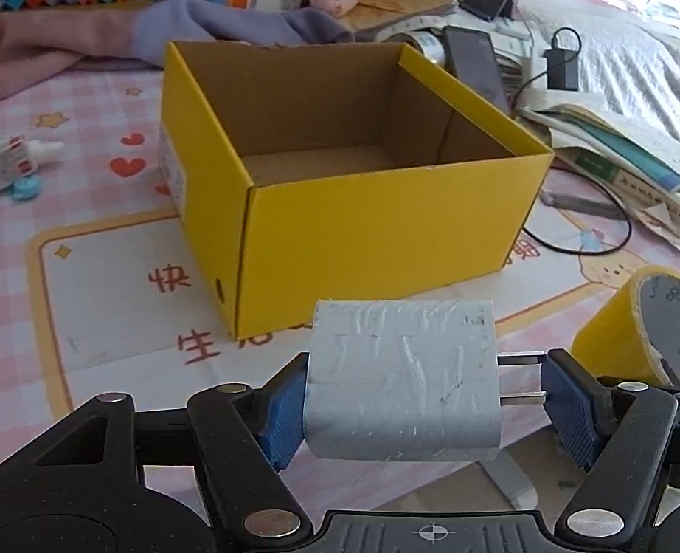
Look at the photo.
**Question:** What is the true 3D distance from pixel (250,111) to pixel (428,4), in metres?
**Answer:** 0.426 m

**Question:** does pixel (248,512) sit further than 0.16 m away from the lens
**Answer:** no

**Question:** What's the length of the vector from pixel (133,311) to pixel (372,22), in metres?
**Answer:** 0.583 m

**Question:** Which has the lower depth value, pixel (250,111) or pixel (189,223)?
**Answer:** pixel (189,223)

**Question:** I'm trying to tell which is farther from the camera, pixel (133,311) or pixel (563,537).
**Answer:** pixel (133,311)

